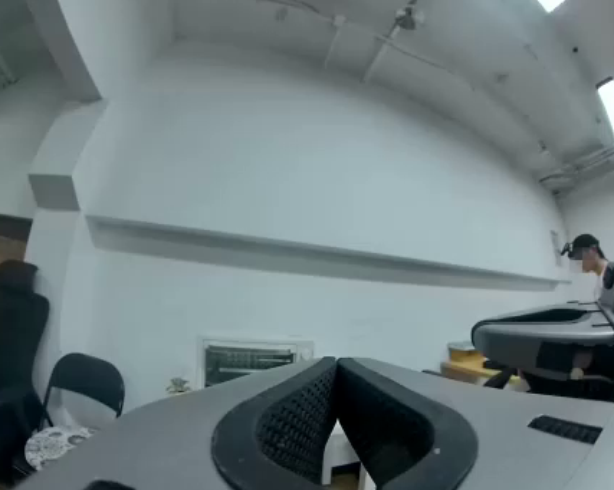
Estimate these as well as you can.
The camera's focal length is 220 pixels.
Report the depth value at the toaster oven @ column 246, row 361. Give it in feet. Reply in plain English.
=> The camera sees the toaster oven @ column 246, row 361 at a depth of 2.4 feet.
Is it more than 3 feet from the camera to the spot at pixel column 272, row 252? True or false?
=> true
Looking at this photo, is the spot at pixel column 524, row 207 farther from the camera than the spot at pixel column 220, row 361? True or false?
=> true
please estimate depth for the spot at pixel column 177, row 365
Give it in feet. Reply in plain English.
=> The spot at pixel column 177, row 365 lies at roughly 3.3 feet from the camera.
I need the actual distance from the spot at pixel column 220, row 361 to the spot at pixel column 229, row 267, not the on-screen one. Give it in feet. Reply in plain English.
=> Measured in 3D, the distance from the spot at pixel column 220, row 361 to the spot at pixel column 229, row 267 is 1.9 feet.
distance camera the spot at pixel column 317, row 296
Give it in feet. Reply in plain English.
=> The image puts the spot at pixel column 317, row 296 at a depth of 4.2 feet.
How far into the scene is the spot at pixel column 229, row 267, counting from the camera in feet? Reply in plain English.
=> The estimated depth of the spot at pixel column 229, row 267 from the camera is 4.0 feet.
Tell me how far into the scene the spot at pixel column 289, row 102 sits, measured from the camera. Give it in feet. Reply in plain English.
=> From where the picture was taken, the spot at pixel column 289, row 102 is about 4.6 feet away.
